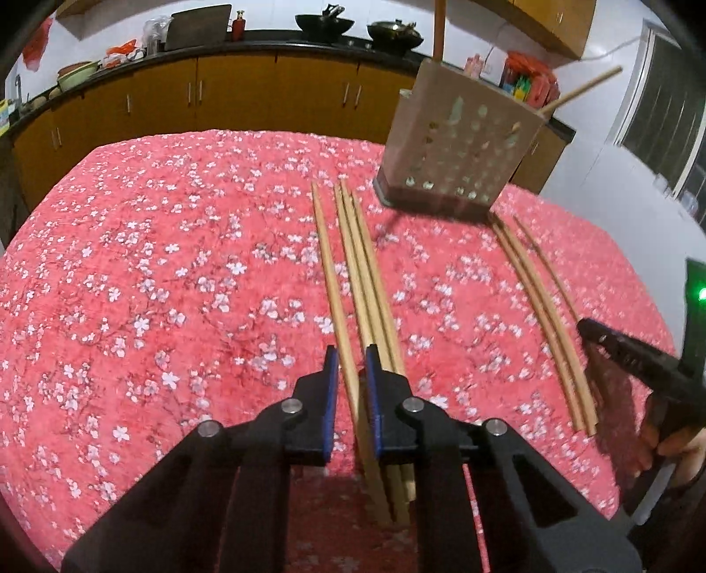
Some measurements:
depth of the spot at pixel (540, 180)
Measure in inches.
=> 60.7 in
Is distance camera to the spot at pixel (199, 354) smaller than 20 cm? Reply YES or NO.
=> YES
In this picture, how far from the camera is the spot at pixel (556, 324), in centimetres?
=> 19.6 cm
